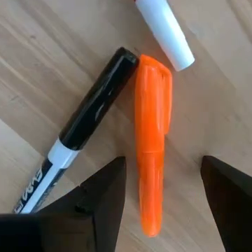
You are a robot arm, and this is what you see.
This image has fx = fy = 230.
| sideways and up-down gripper shift to the white pen near (162, 31) (centimeters; use signs: + is right and up) | -0.4, 5.9 |
| jaw tip to the orange highlighter near (152, 140) distance (centimeters) | 2.0 |
| TCP correction for the black-capped pen near (85, 126) (centimeters; use signs: + is right and up) | -3.5, 2.2 |
